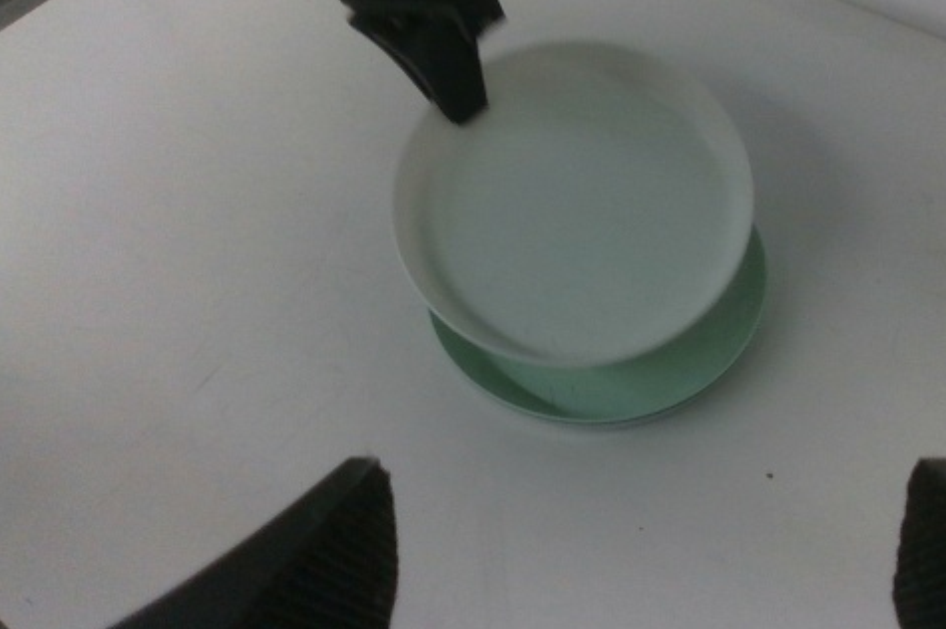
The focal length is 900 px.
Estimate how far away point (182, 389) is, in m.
0.487
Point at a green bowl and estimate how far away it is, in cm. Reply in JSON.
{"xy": [642, 389], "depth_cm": 46.4}
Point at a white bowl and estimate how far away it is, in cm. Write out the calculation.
Position in the image: (570, 200)
Edges: (395, 205), (751, 205)
Size in pixels = 751 - 395 = 356 px
Physical size ≈ 18.7 cm
Distance = focal length × physical size / size in pixels = 900 × 18.7 / 356 = 47.3 cm
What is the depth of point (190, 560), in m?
0.429
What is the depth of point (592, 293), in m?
0.464
